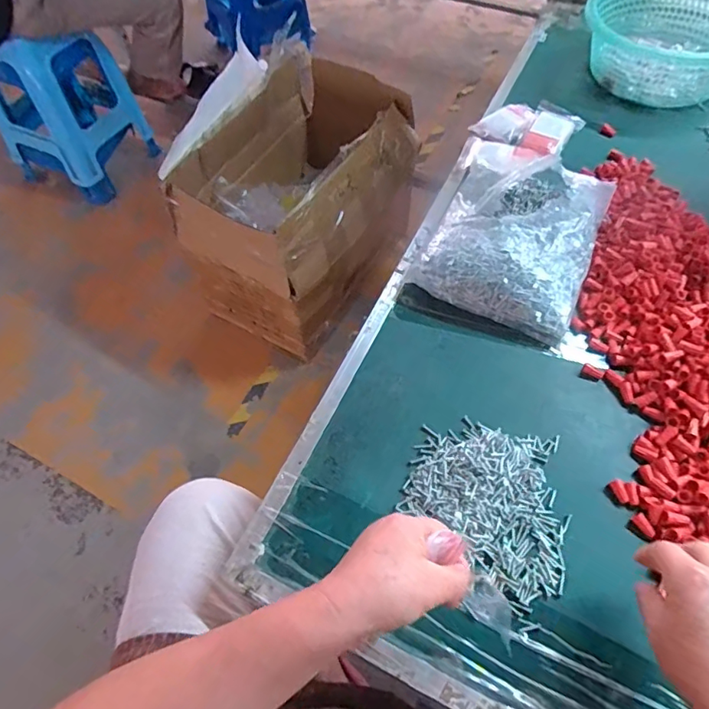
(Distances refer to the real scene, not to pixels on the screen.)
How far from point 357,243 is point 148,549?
101.1 cm

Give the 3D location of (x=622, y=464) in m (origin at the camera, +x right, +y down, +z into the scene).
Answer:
(0.274, 0.112, 0.519)

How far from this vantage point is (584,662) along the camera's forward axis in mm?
422

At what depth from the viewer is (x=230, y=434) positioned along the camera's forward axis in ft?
4.51

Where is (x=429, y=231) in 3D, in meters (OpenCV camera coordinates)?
(0.104, -0.170, 0.702)

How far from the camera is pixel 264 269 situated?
119.3 centimetres

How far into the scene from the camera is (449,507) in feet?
1.60

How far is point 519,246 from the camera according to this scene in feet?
1.97

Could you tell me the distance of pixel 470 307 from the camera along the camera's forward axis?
61.5 cm

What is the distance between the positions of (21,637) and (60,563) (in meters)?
0.16

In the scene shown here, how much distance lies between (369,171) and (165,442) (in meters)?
0.92

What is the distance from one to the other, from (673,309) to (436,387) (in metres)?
0.29

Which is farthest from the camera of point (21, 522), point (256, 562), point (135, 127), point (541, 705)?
point (135, 127)

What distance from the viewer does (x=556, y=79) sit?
0.89 meters

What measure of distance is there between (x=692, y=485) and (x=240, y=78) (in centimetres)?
135.4

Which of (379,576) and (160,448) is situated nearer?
(379,576)

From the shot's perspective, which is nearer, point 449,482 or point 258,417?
point 449,482

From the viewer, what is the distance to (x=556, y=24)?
98.6 cm

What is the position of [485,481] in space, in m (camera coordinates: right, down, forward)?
(0.128, 0.124, 0.497)

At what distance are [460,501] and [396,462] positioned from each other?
76 millimetres

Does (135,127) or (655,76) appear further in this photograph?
(135,127)

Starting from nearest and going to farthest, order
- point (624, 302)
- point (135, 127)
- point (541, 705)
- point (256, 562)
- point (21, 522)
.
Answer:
1. point (541, 705)
2. point (256, 562)
3. point (624, 302)
4. point (21, 522)
5. point (135, 127)

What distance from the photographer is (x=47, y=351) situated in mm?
1567
